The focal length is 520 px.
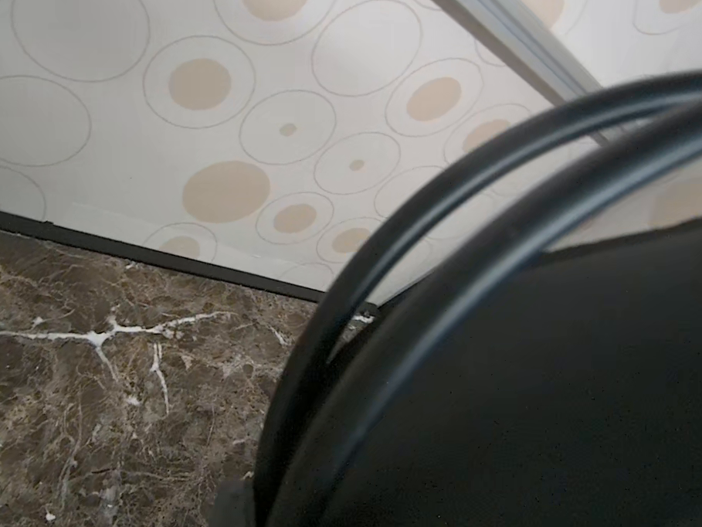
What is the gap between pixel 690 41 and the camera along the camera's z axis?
60.0cm

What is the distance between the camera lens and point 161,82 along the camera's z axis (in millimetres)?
432

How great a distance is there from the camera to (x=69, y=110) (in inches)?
16.66

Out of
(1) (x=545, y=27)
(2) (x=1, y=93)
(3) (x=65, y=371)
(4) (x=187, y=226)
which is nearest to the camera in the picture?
(2) (x=1, y=93)

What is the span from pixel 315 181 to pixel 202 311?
19.8 centimetres

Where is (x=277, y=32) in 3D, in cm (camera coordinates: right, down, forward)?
(-6.5, -18.7, 43.1)

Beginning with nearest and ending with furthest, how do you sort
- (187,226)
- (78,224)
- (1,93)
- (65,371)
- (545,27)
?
1. (1,93)
2. (65,371)
3. (545,27)
4. (78,224)
5. (187,226)

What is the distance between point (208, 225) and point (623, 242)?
0.578 meters

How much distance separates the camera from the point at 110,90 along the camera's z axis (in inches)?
16.61

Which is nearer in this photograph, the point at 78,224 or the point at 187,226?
the point at 78,224

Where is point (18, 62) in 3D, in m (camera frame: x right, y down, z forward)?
(-0.270, -0.152, 0.371)

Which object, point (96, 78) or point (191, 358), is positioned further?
point (191, 358)

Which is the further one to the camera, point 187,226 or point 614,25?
point 187,226

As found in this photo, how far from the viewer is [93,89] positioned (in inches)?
16.30

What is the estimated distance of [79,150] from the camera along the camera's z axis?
1.521 ft

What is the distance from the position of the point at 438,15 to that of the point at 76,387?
1.489 feet

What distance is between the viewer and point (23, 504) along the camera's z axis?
0.378 metres

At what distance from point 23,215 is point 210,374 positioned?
0.257m

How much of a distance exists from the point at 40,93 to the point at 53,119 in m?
0.029

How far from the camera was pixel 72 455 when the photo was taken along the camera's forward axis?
0.422 metres

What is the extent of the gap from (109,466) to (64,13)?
35.6cm

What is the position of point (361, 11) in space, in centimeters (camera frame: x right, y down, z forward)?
(0.7, -20.4, 43.8)

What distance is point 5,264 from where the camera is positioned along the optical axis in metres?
0.442
